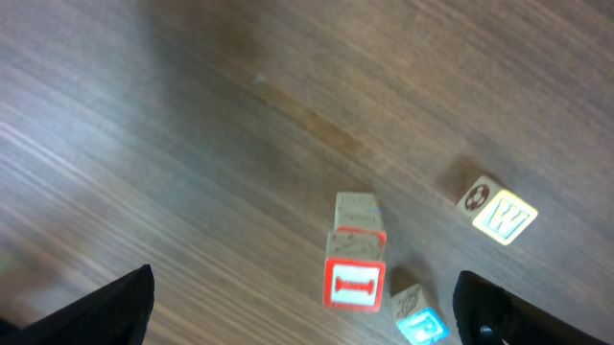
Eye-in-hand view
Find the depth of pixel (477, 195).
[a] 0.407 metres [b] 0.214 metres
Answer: [b]
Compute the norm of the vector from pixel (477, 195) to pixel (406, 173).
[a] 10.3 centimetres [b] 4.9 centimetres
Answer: [b]
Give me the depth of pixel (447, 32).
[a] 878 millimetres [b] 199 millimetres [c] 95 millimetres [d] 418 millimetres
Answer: [b]
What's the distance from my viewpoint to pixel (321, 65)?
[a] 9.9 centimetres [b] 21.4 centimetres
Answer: [b]
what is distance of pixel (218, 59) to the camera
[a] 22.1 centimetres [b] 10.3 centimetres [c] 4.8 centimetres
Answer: [a]
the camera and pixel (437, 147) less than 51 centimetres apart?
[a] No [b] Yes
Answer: [b]
